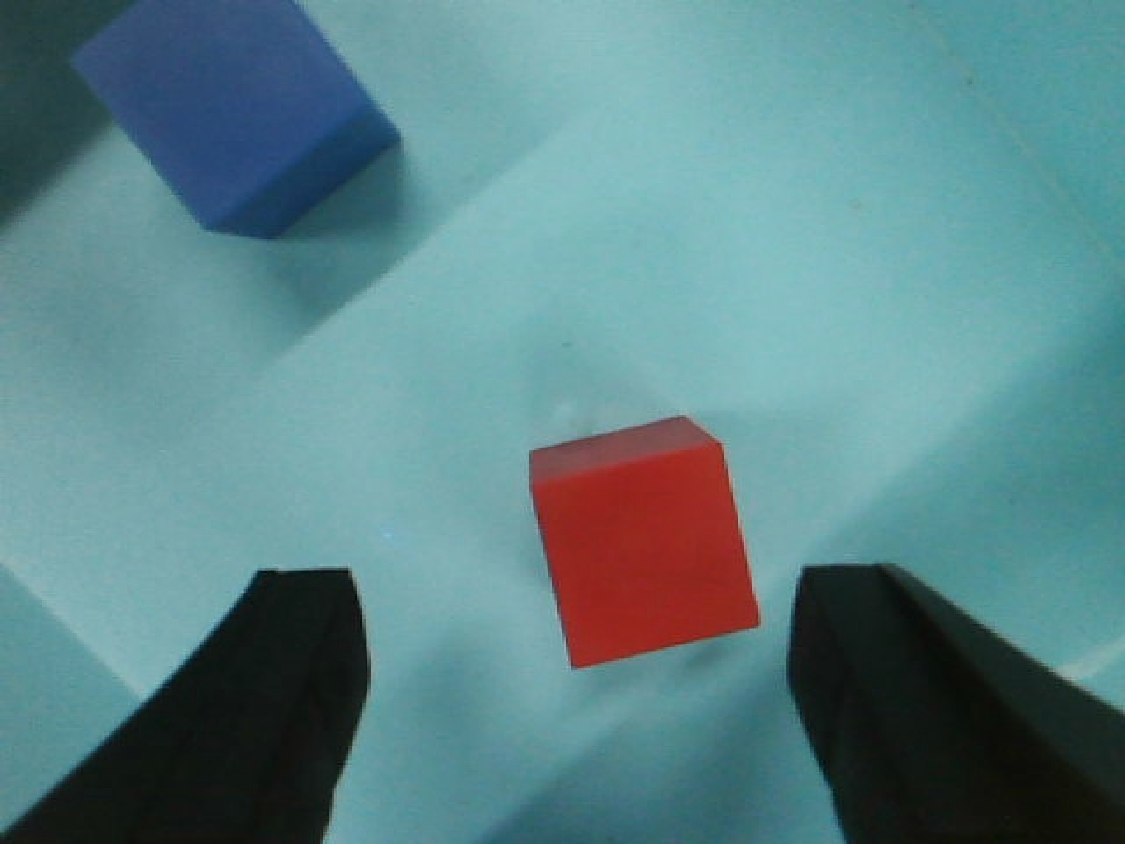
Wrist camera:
Query: In the picture, would the red cube seen at column 640, row 535 be moved right or left to get to the blue cube seen at column 238, row 106?
Result: Left.
Query: Would a finger opening of 0.02 metres be too small for the red cube seen at column 640, row 535? Return a boolean.
Result: True
Query: is the blue cube seen at column 238, row 106 down or up from the red cube seen at column 640, row 535 in the photo? one word answer
Result: Up.
